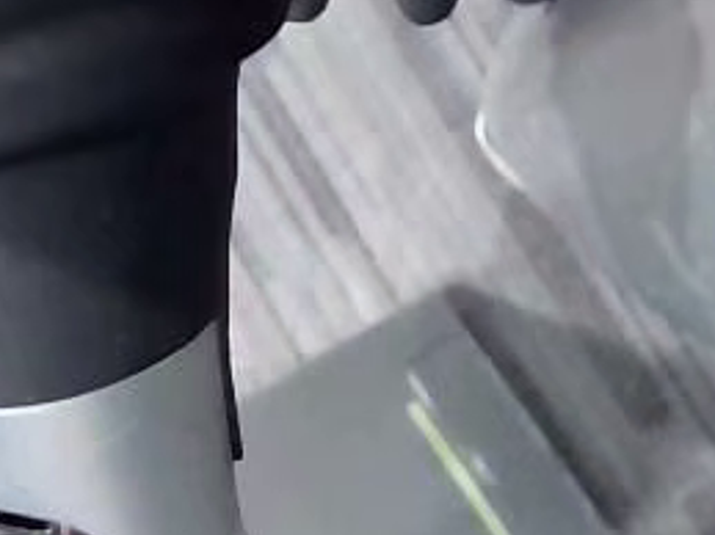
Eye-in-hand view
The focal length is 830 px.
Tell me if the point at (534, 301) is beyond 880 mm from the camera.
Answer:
no
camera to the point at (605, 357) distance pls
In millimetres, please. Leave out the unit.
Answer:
574
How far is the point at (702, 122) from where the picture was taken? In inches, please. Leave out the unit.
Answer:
4.6
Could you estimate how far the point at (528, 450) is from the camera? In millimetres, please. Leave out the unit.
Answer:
561
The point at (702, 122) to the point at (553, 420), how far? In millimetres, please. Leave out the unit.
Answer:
504
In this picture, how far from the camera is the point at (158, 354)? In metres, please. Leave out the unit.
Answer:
0.060
